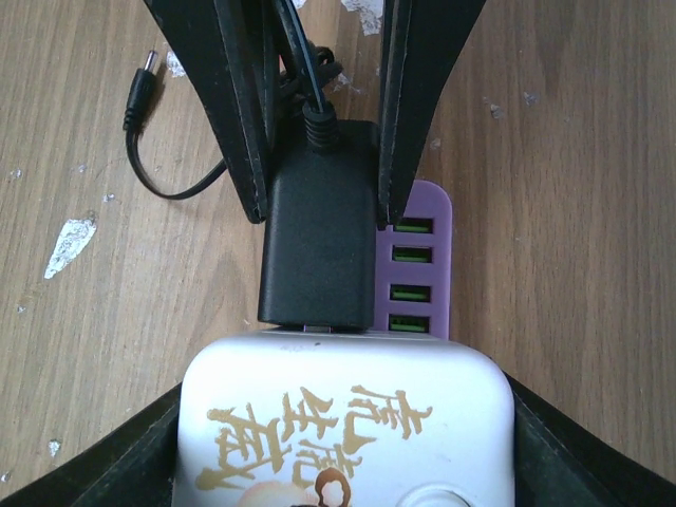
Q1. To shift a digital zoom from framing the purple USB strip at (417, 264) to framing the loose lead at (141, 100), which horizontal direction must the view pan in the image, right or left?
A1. left

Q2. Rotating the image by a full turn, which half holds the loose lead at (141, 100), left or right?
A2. left

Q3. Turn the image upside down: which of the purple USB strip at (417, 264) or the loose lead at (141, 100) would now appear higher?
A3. the purple USB strip

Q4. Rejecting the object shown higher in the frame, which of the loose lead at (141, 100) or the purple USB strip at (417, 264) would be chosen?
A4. the purple USB strip

